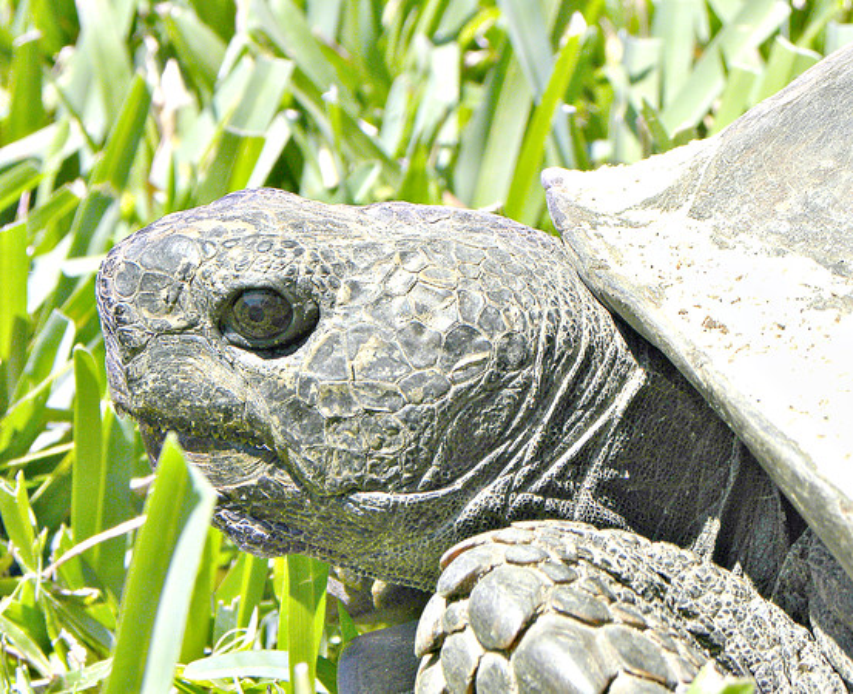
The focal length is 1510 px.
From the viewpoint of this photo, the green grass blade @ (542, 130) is 8.5 in away.
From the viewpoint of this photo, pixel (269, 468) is 5.7 in away.
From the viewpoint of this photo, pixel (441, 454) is 5.6 in away.
